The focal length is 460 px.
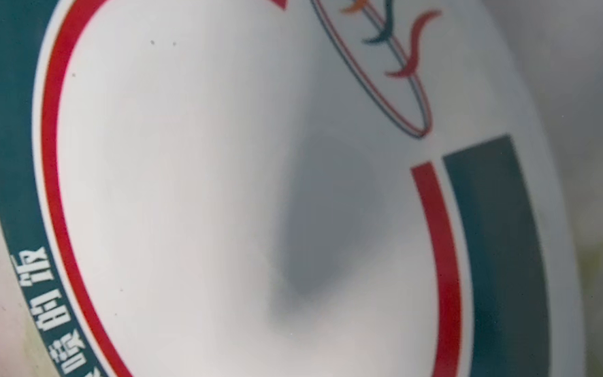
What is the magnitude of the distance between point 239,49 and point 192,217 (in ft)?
0.145

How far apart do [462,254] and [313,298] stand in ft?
0.125

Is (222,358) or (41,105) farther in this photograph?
(41,105)

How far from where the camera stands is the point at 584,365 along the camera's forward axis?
77 mm

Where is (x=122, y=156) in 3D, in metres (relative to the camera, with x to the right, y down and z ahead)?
(-0.049, -0.008, 0.137)

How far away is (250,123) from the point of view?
104 millimetres

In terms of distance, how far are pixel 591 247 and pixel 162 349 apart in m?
0.124

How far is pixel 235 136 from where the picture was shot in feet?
0.355

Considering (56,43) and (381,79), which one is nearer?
(381,79)

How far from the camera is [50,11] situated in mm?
141

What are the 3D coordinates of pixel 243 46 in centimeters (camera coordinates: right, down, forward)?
(-1.1, -2.8, 10.0)

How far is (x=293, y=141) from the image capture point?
9.8 centimetres

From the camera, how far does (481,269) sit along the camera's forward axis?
79mm

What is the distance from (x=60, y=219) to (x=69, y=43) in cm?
5.8

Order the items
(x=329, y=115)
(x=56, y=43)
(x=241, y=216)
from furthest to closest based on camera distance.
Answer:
(x=56, y=43), (x=241, y=216), (x=329, y=115)

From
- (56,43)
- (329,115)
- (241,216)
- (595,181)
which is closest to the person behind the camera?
(595,181)

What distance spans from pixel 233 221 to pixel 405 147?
0.164 feet

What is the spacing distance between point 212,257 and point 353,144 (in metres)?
0.054

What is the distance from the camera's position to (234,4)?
0.323ft

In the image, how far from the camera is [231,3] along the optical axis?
9.9 cm

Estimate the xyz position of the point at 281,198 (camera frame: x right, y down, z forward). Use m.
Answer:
(-0.004, 0.002, 0.104)

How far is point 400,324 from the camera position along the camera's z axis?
3.59 inches

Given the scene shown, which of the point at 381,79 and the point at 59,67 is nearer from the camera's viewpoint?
the point at 381,79
